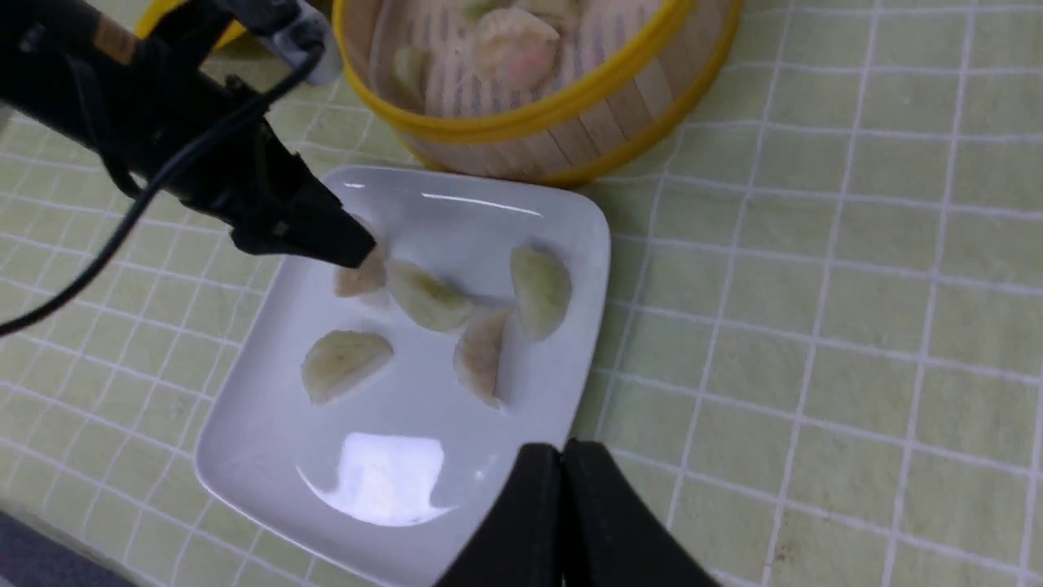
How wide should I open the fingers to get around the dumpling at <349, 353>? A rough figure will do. about 35 millimeters
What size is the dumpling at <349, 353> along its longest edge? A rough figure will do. about 53 millimeters
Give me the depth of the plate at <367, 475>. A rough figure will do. about 430 millimeters
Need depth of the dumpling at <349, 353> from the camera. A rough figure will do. about 450 millimeters
